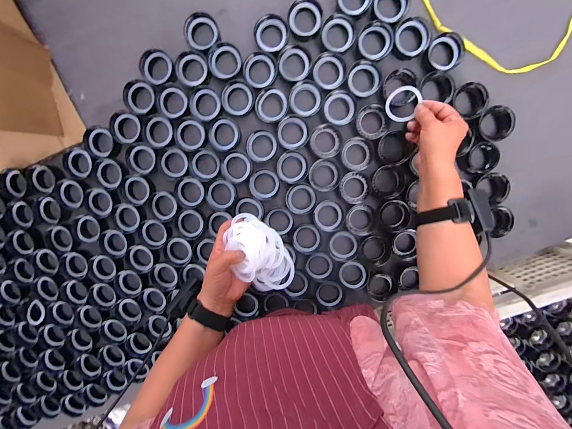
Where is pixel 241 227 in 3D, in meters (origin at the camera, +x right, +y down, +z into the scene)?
(-0.067, 0.020, 0.386)

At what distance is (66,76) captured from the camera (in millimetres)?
588

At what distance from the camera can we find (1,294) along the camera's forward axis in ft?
2.319

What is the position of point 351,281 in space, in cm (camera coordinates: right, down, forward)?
(15.4, 15.7, 60.5)

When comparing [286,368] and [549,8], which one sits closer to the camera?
[286,368]

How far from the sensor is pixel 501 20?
56.8 cm

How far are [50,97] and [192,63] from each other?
32.7 centimetres

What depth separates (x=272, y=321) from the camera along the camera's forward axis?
44.2cm

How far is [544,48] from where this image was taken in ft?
1.773

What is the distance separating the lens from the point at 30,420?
0.740 meters

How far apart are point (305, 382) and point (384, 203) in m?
0.389

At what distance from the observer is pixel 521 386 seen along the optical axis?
0.734ft

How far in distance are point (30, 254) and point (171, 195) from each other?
43.5cm

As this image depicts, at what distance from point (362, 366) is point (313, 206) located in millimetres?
359

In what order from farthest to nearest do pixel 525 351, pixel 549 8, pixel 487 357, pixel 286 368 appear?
pixel 525 351, pixel 549 8, pixel 286 368, pixel 487 357

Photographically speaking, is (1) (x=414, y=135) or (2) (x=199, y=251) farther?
(2) (x=199, y=251)

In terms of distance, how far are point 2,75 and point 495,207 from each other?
3.398 ft

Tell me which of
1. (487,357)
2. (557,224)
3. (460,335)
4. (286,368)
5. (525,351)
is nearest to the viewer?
(487,357)

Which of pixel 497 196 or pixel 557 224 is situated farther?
pixel 557 224

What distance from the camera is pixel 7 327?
71.1 cm

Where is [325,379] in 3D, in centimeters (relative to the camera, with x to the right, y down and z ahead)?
(4.8, 20.0, 31.3)

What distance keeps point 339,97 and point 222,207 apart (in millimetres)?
342

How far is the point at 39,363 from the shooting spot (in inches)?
27.87
